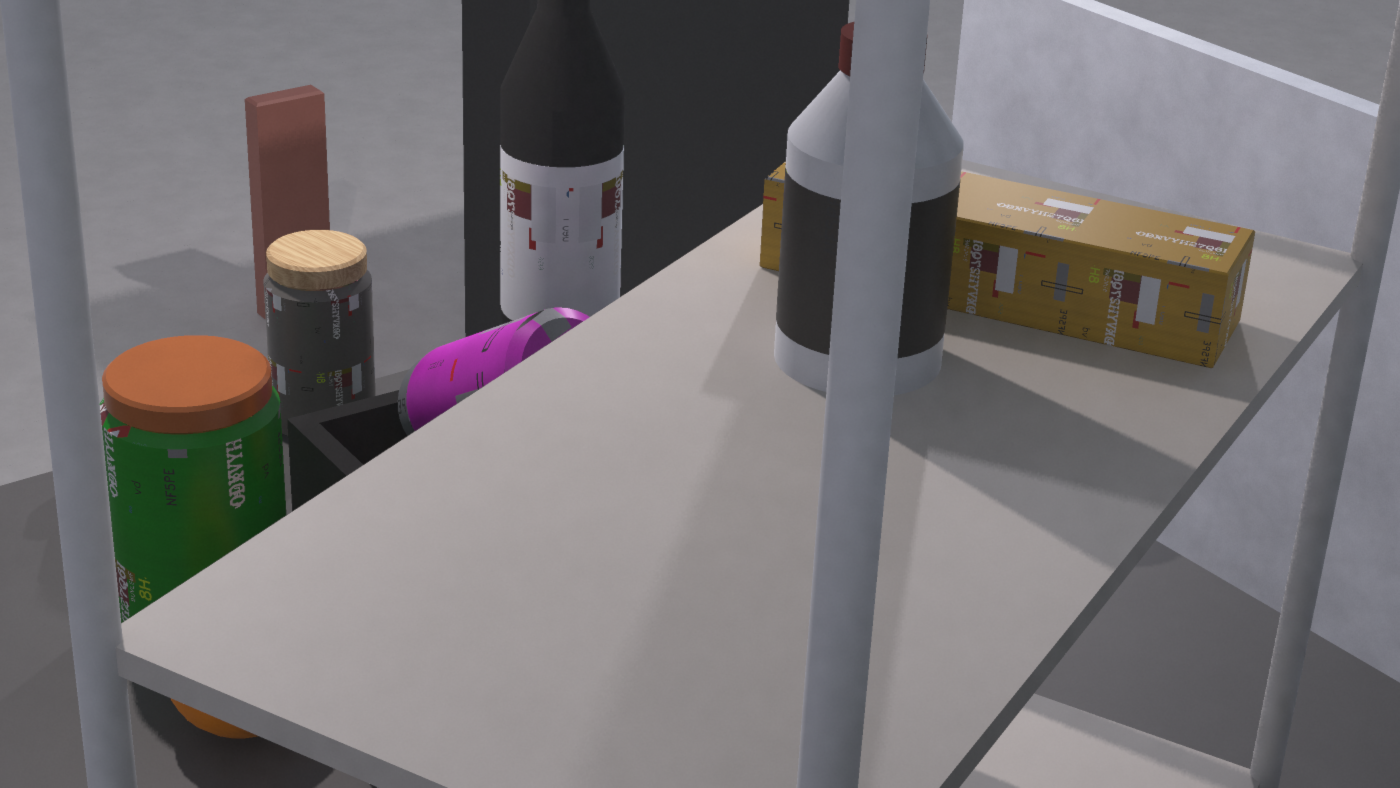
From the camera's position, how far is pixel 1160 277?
817 mm

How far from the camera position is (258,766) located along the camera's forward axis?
3.410ft

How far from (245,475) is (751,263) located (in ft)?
1.038

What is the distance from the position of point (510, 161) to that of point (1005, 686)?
764mm

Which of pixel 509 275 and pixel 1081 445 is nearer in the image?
pixel 1081 445

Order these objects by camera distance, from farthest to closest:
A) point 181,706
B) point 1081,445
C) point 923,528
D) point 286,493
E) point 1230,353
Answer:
point 286,493 → point 181,706 → point 1230,353 → point 1081,445 → point 923,528

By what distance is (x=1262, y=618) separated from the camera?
118.8 cm

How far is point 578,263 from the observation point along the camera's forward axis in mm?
1354

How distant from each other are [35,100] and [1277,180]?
1.017m

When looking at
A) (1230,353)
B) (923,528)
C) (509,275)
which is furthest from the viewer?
(509,275)

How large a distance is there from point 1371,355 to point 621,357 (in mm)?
734

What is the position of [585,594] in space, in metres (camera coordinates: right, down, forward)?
(-0.035, 0.061, 0.670)

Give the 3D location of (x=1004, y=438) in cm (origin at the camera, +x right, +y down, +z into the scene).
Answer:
(10.7, 1.6, 76.9)

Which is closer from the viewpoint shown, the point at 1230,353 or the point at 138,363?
the point at 1230,353

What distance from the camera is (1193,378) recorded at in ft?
2.678

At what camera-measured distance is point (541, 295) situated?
1.364 m

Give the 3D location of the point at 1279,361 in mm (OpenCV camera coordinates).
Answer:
(220, -12, 832)

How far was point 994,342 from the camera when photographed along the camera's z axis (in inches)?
32.93

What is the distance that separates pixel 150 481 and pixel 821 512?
653 millimetres

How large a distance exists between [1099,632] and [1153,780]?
14.0 cm

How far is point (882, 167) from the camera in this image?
434mm

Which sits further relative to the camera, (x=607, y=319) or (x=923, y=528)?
(x=607, y=319)

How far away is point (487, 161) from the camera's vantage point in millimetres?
2820
